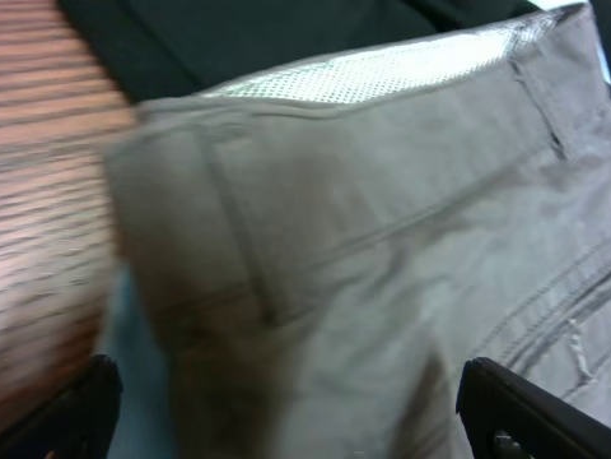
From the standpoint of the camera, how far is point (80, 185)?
0.376 ft

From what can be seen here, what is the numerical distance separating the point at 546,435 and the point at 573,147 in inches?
5.30

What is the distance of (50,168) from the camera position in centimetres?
11.2

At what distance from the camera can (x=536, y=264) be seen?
0.137 metres

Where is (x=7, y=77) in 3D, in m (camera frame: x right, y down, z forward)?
(-0.084, -0.043, 0.111)

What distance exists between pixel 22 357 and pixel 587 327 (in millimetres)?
172

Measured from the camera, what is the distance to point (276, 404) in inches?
3.41

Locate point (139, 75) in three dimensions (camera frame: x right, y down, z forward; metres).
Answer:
(-0.048, -0.045, 0.118)

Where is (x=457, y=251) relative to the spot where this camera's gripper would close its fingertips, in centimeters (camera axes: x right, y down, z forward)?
(4.7, -2.8, 2.4)

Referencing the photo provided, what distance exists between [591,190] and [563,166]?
14mm

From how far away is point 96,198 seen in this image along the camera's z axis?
0.380 ft

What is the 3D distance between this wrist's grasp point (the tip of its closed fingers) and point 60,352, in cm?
6.1

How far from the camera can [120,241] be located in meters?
0.116

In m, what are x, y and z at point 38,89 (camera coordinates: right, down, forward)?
(-0.076, -0.040, 0.114)

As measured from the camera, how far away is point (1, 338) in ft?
0.327

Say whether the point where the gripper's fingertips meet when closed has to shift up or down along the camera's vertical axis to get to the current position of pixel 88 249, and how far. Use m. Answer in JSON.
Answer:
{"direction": "up", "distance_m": 0.029}

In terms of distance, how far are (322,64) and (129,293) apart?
3.36 inches

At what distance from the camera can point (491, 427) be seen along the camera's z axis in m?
0.083

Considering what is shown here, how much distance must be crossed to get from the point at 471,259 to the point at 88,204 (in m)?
0.111

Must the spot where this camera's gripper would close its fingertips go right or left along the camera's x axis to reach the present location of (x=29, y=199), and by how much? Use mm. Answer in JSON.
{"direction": "left", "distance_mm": 71}

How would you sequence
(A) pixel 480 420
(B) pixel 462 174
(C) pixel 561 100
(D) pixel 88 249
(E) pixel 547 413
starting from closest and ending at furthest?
(E) pixel 547 413 → (A) pixel 480 420 → (D) pixel 88 249 → (B) pixel 462 174 → (C) pixel 561 100

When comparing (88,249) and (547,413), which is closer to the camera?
(547,413)

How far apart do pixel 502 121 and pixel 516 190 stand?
27 mm

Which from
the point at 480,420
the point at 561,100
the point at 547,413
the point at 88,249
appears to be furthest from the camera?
the point at 561,100

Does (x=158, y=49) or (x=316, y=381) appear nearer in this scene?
(x=316, y=381)

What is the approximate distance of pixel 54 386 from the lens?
0.103 meters

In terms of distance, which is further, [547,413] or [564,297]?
[564,297]
